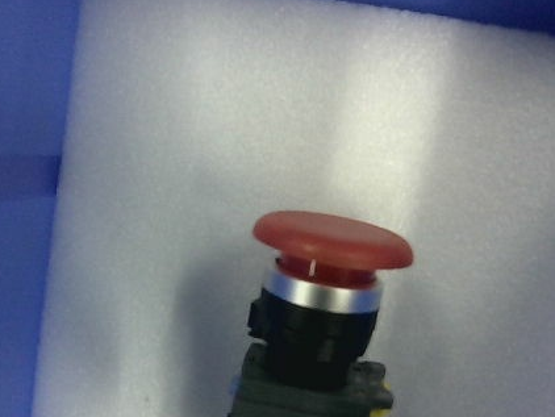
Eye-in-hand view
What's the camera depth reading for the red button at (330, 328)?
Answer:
5.4 in
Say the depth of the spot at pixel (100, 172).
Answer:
6.7 in
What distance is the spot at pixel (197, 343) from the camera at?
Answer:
6.8 in
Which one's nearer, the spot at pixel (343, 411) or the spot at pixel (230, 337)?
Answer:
the spot at pixel (343, 411)
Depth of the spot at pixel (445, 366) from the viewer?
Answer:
6.7 in
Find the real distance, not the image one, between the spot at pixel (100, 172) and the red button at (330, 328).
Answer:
3.1 in
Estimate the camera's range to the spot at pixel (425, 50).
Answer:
6.5 in
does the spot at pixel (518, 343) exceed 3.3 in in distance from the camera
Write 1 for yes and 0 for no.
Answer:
1
